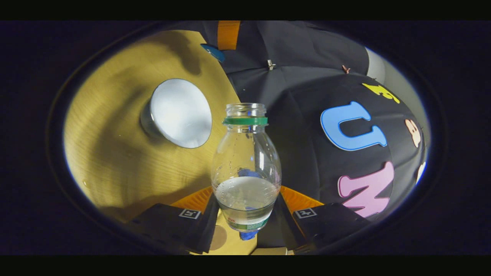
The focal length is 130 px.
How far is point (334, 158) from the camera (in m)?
0.464
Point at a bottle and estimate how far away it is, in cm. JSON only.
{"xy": [246, 167], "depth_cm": 9.3}
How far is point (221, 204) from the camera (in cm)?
10.6
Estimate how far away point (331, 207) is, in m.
0.072
